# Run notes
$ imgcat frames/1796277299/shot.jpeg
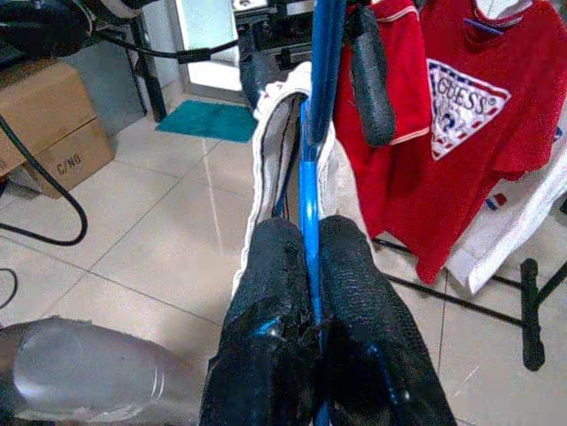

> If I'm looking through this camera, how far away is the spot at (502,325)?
977 millimeters
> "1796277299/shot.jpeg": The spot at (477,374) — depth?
888 millimeters
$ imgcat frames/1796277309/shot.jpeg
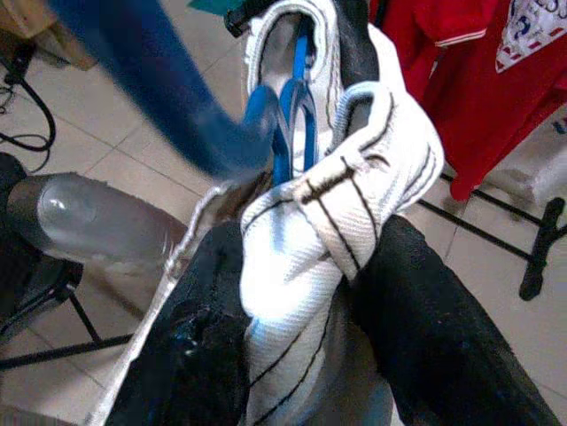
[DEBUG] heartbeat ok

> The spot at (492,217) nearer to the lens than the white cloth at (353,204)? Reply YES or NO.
NO
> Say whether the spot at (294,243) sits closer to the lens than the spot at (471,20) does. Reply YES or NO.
YES
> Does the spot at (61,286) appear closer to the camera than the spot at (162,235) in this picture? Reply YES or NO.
NO
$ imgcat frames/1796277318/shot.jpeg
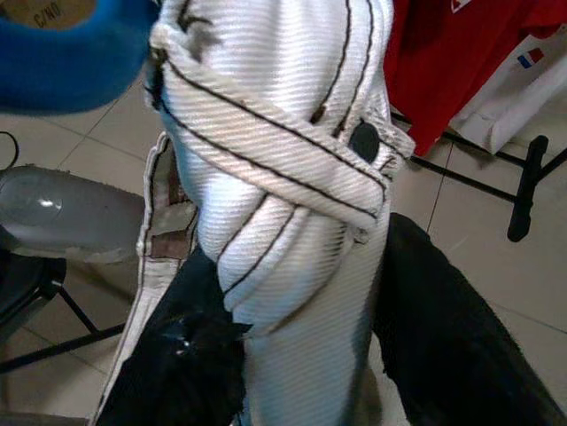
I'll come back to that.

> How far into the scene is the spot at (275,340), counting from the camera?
66 millimeters
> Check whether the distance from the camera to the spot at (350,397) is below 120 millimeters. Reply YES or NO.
YES
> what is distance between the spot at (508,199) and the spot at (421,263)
1094 millimeters
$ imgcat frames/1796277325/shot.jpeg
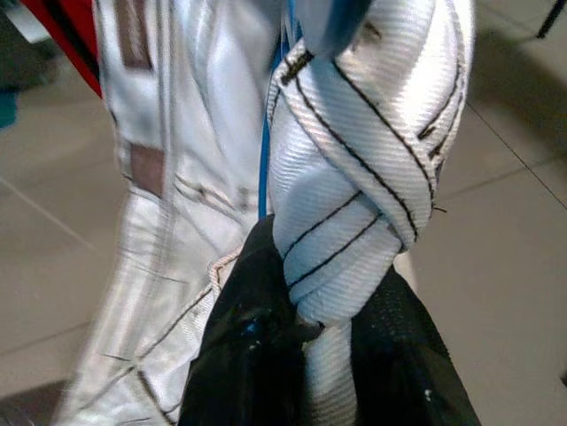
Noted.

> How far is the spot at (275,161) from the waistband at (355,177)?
15 millimeters
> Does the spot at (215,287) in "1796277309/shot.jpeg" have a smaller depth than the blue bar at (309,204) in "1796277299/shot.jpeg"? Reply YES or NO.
YES
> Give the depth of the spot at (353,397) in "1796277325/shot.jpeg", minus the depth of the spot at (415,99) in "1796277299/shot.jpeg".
-637 millimeters
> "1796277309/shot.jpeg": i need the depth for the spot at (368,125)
66 millimeters
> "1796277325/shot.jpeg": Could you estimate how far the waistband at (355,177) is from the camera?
56 millimeters
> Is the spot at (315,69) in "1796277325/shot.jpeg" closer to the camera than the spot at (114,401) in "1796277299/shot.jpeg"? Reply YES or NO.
YES
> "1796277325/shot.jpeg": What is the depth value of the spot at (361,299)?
60 millimeters
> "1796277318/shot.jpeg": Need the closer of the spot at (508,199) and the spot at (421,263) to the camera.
The spot at (421,263)
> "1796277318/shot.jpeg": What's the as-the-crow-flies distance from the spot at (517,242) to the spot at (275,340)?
1068 millimeters
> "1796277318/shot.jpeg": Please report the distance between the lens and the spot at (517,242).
935 millimeters
